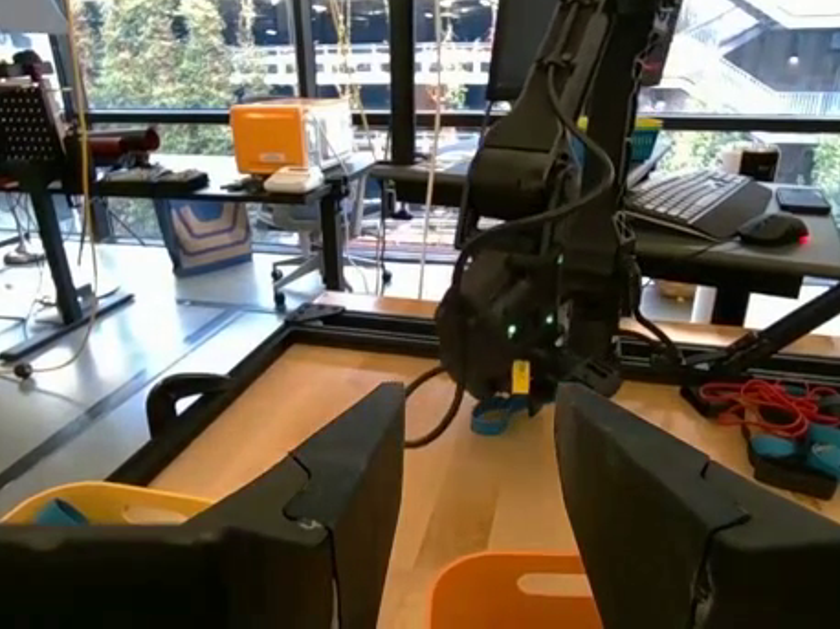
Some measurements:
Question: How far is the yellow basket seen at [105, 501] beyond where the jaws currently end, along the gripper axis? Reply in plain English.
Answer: About 20.9 cm, forward only.

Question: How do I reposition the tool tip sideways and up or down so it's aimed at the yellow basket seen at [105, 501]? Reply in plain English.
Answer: About 21.5 cm to the left and 18.7 cm down.

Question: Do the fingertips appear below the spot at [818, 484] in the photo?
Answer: No.

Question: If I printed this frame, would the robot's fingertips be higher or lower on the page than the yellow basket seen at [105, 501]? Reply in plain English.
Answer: The robot's fingertips are higher in the frame.

